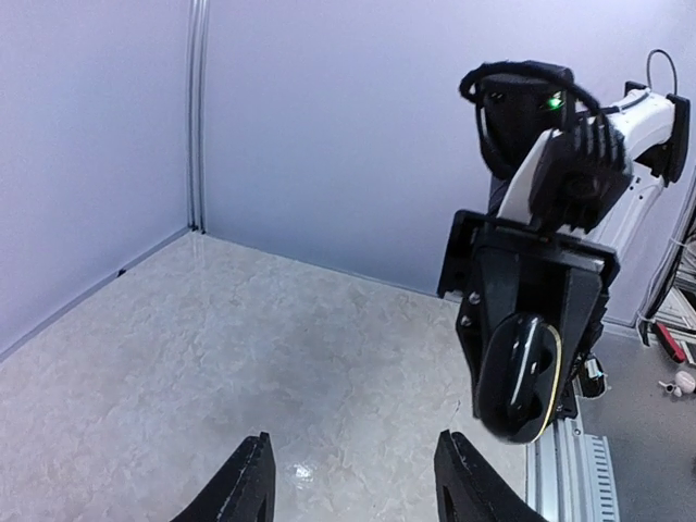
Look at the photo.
distance from the surface at (x=669, y=208) to the surface at (x=230, y=258) is roughly 86cm
Relative to the camera, the surface at (x=230, y=258) sits at a depth of 73cm.
From where the picture was taken, the surface at (x=669, y=208) is about 54cm away.
